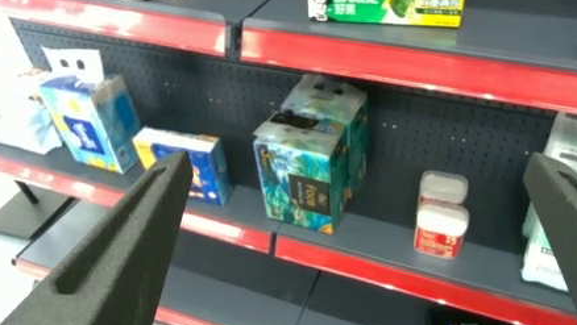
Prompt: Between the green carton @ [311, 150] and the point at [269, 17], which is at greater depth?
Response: My answer is the green carton @ [311, 150].

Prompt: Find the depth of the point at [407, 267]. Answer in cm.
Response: Somewhere near 69.8cm.

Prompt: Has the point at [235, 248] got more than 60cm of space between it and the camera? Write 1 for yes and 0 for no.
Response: 1

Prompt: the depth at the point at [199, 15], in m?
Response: 0.557m from the camera.

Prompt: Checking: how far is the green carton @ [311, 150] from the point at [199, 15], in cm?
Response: Roughly 24.4cm in a straight line.

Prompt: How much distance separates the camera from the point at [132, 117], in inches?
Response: Maybe 35.1in.

